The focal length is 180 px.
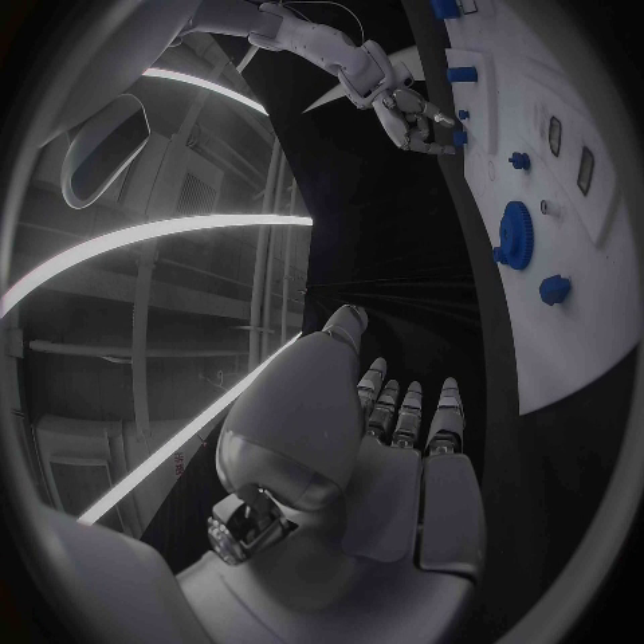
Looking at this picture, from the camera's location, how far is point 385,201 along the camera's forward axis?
122.7 centimetres

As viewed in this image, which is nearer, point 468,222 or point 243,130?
point 468,222

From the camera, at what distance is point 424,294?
99.0cm

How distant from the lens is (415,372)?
80.1 centimetres

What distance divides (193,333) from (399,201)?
7.905 ft

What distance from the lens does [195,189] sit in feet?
5.844

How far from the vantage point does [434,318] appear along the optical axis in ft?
2.856

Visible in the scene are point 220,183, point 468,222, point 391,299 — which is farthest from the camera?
point 220,183

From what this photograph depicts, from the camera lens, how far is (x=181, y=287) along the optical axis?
5.471 ft

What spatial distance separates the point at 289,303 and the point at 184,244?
162.1 cm

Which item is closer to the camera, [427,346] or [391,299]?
[427,346]

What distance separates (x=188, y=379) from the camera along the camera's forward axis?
1.936m

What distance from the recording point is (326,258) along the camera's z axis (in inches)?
59.48

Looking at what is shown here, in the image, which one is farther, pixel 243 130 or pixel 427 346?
pixel 243 130

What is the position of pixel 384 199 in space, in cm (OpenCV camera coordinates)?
(45.5, -75.7, 123.7)

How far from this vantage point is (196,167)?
5.687 feet

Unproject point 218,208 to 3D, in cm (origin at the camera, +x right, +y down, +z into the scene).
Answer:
(-146.4, -126.0, 209.1)

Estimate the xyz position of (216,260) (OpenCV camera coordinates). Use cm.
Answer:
(-139.0, -64.2, 207.8)

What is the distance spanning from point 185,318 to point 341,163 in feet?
6.960

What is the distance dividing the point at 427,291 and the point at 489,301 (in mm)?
809

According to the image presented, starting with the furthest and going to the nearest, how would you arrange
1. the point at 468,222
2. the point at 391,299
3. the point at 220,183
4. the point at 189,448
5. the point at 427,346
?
the point at 220,183, the point at 189,448, the point at 391,299, the point at 427,346, the point at 468,222

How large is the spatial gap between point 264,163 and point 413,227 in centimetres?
275.8

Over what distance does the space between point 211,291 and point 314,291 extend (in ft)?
4.749
